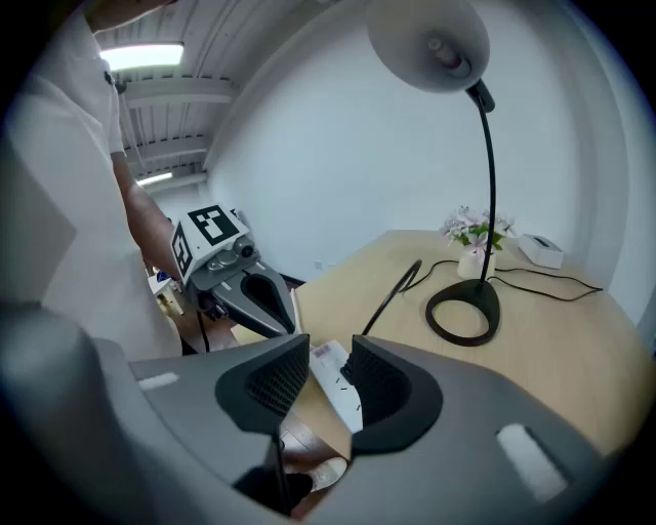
<question>From this vantage point, how far off is the strip seen at (336, 381)? Report lengths in cm.</question>
<answer>16.2 cm</answer>
<question>Compute the depth of the spot at pixel (429, 345) in camera coordinates. Report lengths in cm.</question>
<answer>20.7 cm</answer>
<question>Need depth of the spot at pixel (349, 199) from the camera. Report lengths in cm.</question>
<answer>108.8 cm</answer>
<question>Work out how far the spot at pixel (301, 134) is from the camera's viewpoint. Report lengths in cm.</question>
<answer>109.7 cm</answer>
<question>In this photo, does the spot at pixel (257, 351) lie less than 3.8 cm from the point the shot was taken from?</question>
<answer>No</answer>
<question>Seen from the camera, which is farther off, the spot at pixel (214, 286) or the spot at pixel (339, 318)?</question>
<answer>The spot at pixel (339, 318)</answer>
<question>please estimate depth for the spot at pixel (324, 240)
Report lengths in cm.</question>
<answer>141.4 cm</answer>
